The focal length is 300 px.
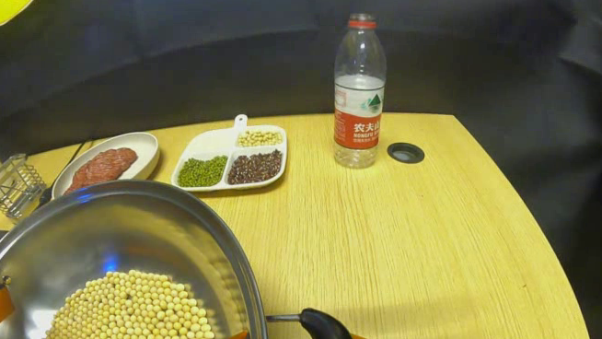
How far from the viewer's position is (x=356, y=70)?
1.033 feet

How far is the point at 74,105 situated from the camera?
49.8 cm

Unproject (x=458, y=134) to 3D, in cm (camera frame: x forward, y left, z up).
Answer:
(46.0, -27.0, 7.9)

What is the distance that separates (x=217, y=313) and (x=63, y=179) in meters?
0.451

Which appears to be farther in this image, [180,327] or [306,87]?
[306,87]

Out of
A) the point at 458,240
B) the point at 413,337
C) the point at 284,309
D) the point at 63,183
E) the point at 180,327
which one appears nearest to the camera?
the point at 180,327

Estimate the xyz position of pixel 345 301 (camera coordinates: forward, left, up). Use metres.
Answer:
(0.228, -0.039, -0.126)

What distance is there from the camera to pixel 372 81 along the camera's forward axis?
0.318 metres

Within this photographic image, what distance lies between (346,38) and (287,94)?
0.220 metres

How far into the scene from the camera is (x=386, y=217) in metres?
0.311

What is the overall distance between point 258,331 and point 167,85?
0.519 meters

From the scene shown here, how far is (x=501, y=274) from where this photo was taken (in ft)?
0.745

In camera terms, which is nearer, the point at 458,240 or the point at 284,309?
the point at 284,309

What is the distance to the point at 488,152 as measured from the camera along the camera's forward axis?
56.1 centimetres

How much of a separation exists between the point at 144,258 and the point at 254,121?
0.385 m

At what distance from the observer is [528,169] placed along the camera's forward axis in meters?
0.558

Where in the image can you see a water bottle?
(358, 95)

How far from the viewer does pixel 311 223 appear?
0.314m
